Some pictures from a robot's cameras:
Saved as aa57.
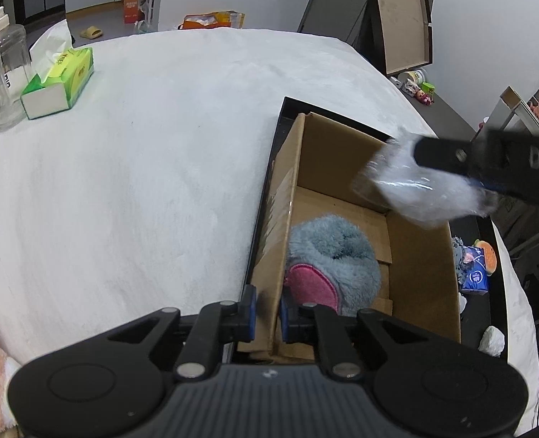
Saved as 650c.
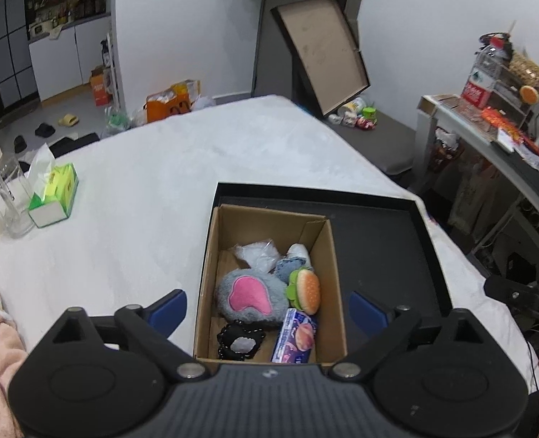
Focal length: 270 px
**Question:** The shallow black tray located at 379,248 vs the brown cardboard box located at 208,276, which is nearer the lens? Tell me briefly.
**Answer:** The brown cardboard box.

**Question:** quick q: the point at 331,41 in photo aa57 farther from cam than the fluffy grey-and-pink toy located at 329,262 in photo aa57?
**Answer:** yes

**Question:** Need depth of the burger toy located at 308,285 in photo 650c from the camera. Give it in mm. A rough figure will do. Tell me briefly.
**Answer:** Close to 319 mm.

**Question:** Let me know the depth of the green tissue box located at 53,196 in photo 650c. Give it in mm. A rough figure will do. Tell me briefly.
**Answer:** 407 mm, roughly.

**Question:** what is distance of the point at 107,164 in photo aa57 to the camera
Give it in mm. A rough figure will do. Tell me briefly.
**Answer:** 267 mm, roughly.

